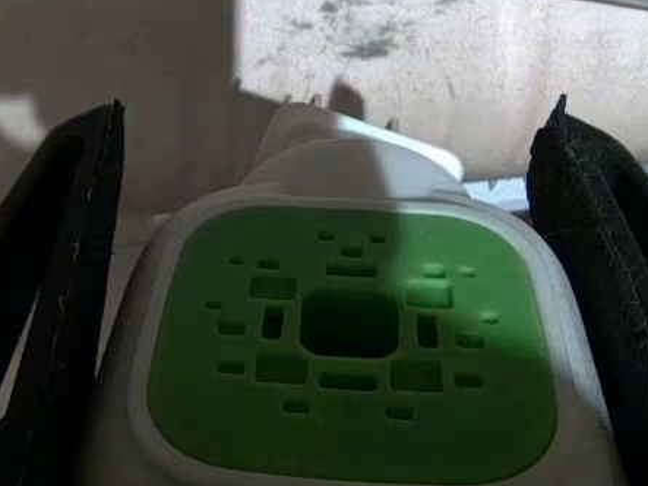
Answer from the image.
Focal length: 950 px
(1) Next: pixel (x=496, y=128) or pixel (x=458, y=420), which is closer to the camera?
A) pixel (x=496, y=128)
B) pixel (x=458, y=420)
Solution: B) pixel (x=458, y=420)
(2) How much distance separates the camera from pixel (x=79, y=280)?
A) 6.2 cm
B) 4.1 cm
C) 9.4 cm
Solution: C) 9.4 cm
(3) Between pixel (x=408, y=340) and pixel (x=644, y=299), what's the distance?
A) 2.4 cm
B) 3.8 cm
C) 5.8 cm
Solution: A) 2.4 cm
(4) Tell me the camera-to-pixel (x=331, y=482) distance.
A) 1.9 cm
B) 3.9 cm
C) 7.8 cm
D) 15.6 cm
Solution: C) 7.8 cm
